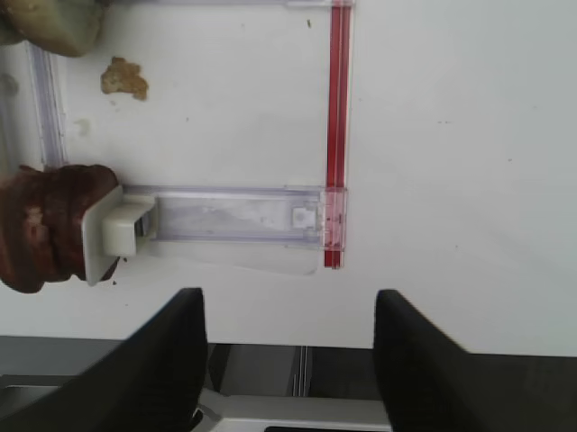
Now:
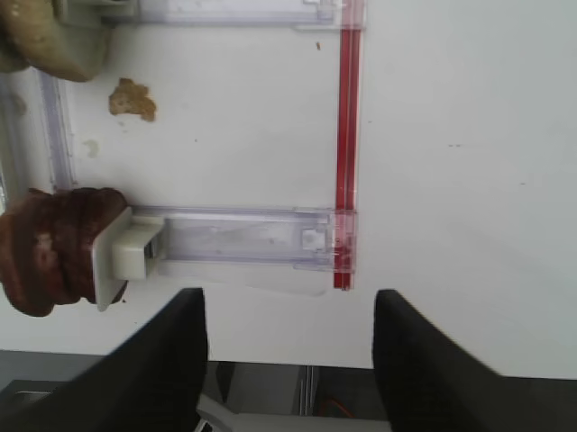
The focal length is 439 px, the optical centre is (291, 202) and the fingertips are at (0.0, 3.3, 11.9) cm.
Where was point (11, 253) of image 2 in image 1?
[1, 226]
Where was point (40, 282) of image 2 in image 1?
[29, 257]
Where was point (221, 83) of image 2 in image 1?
[212, 61]
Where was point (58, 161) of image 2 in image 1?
[49, 141]
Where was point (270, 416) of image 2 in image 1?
[264, 396]
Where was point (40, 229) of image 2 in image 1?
[30, 203]
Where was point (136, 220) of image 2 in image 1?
[127, 199]
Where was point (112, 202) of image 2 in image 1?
[103, 178]
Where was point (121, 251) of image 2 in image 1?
[111, 227]
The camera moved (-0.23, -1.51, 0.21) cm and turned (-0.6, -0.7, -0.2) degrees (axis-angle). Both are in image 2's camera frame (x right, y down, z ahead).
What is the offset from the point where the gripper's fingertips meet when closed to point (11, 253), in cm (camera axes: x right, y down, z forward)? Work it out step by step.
In image 1: (1, 226)
Lens distortion: small
Without the rotation = (1, 226) rotated by (0.6, 0.7, 0.2) degrees = (9, 220)
Disparity in y = 220 − 253 = -33 px
Pixels from centre = 220 − 202 = 18 px
Depth = (focal length × move down − pixels from centre × move ahead) ÷ disparity = (439 × (-1.51) − 18 × 0.21) ÷ (-33) = (-662.89 − 3.78) ÷ (-33) = -666.67 ÷ (-33) = 20.2 cm
Right of the camera ≈ -12.7 cm
Down from the camera ≈ 2.3 cm
Offset = (right, down, depth) − fingertips = (-12.7, 2.3, 20.2) − (0.0, 3.3, 11.9) = (-12.7, -1.0, 8.3) cm
Would closing now pinch that exact spot? no
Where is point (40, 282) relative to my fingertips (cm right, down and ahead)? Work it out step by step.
In image 1: (29, 257)
Lens distortion: small
Without the rotation = (29, 257) rotated by (0.6, 0.7, 0.2) degrees = (36, 251)
Disparity in y = 251 − 282 = -31 px
Pixels from centre = 251 − 202 = 49 px
Depth = (focal length × move down − pixels from centre × move ahead) ÷ disparity = (439 × (-1.51) − 49 × 0.21) ÷ (-31) = (-662.89 − 10.29) ÷ (-31) = -673.18 ÷ (-31) = 21.7 cm
Right of the camera = (x − centre x) × depth ÷ focal length = (40 − 291) × 21.7 ÷ 439 = -12.4 cm
Down from the camera = (y − centre y) × depth ÷ focal length = (282 − 202) × 21.7 ÷ 439 = 4.0 cm
Offset = (right, down, depth) − fingertips = (-12.4, 4.0, 21.7) − (0.0, 3.3, 11.9) = (-12.4, 0.7, 9.8) cm
Would closing now pinch that exact spot? no
